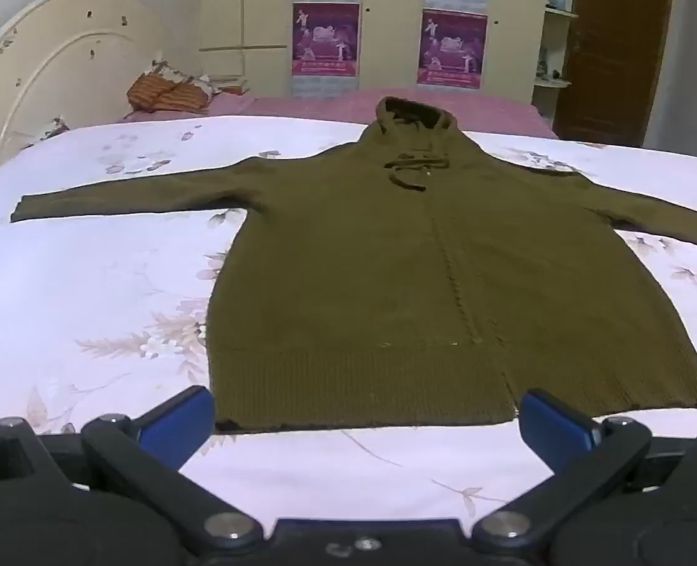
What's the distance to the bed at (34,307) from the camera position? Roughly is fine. Approx. 15 inches.
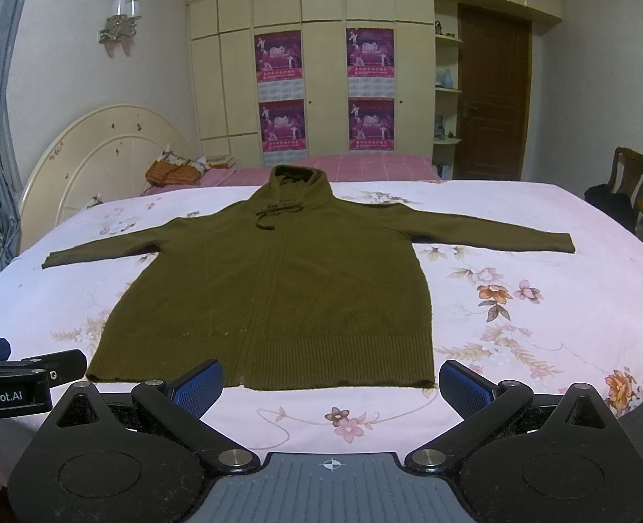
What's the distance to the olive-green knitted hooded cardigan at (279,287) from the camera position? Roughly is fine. Approx. 16 inches.
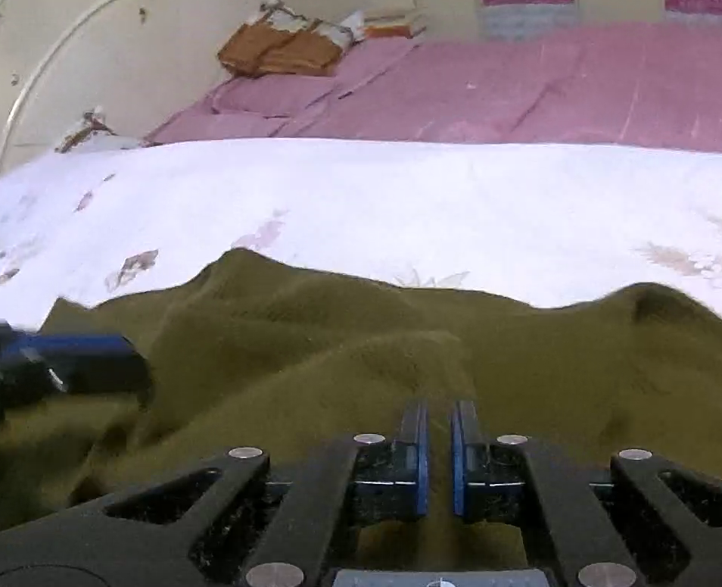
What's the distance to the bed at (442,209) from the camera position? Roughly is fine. Approx. 16 inches.
